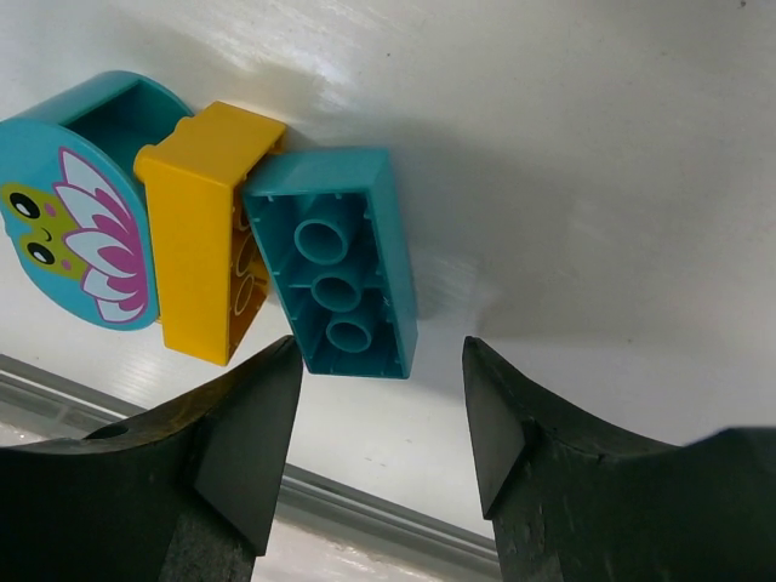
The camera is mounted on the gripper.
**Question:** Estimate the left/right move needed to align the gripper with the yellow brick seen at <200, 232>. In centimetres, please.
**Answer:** 3.8 centimetres to the left

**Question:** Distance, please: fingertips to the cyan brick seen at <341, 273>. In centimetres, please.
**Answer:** 4.2 centimetres

